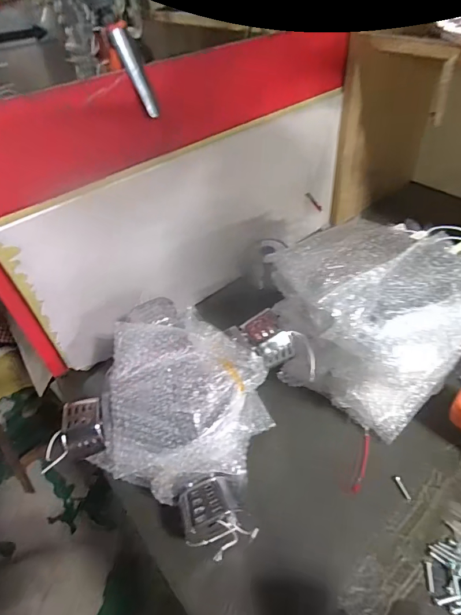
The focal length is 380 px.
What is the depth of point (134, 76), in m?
0.41
